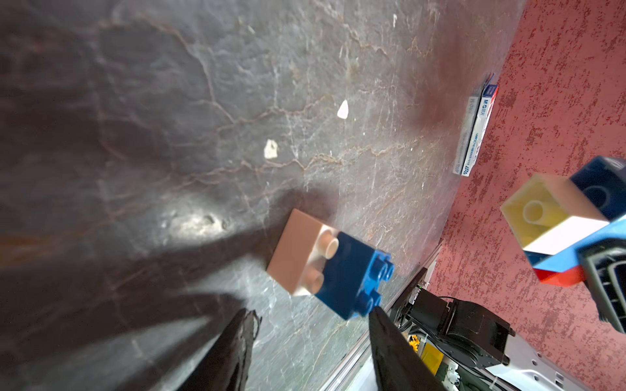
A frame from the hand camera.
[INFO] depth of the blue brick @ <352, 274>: 3.9 in
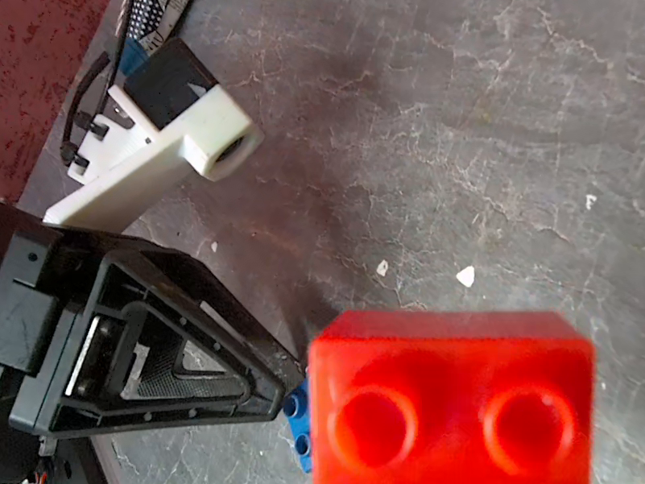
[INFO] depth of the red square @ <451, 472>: 2.2 in
